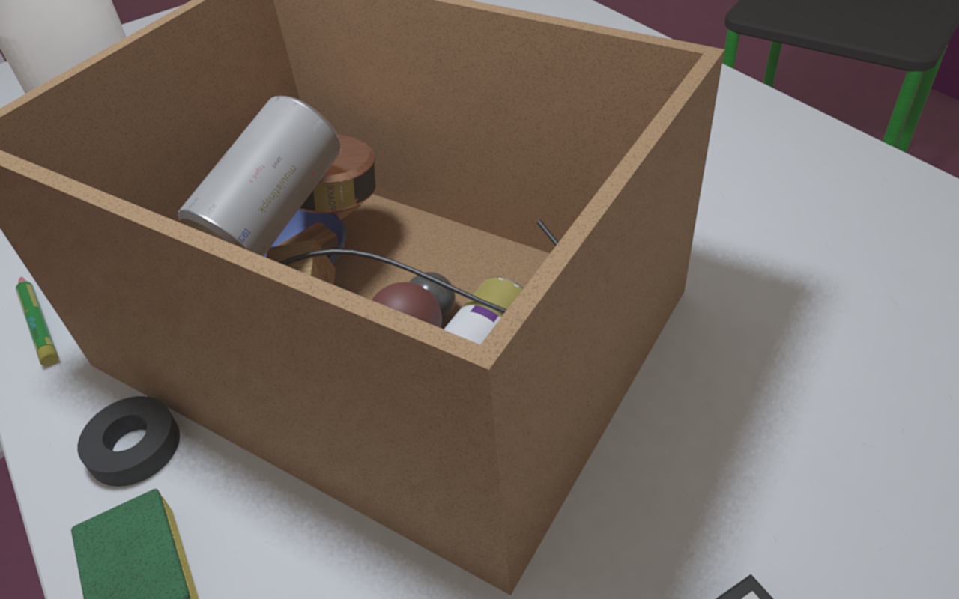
Going straight from the marker located at [37, 323] to the spot at pixel [736, 438] covers 57.7 centimetres.
The vector from the spot at pixel [233, 422] to the can located at [264, 176] has a length of 17.6 centimetres.
The range offset of the marker located at [37, 323] beyond the spot at pixel [736, 438] is 11.2 centimetres.
